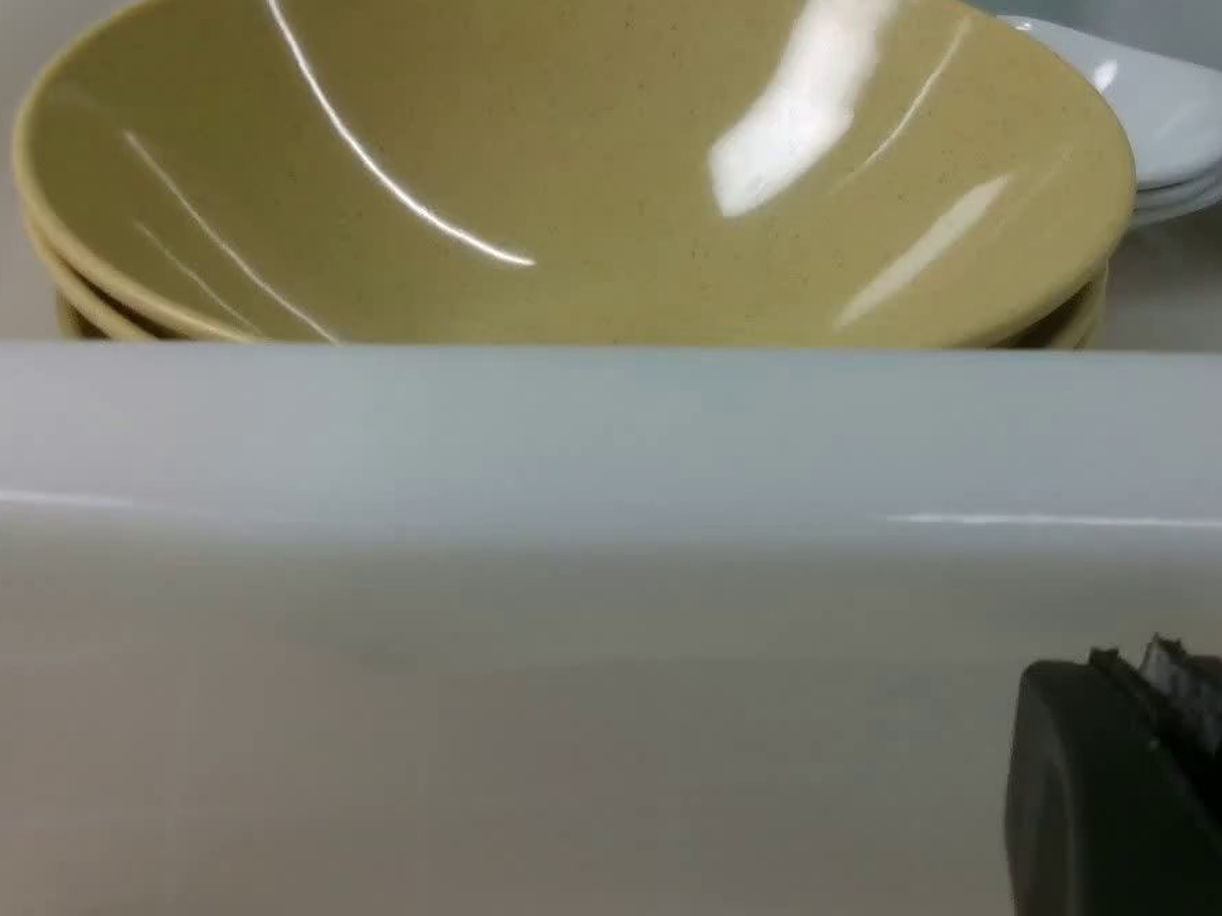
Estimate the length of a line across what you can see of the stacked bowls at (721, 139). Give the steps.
Real size ≈ 22.1 cm
Endpoints: (14, 133), (1127, 143)
Size in pixels = √((1127 − 14)² + (143 − 133)²) = 1113 px
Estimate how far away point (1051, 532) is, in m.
0.124
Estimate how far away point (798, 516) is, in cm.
12.5
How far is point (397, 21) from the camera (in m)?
0.324
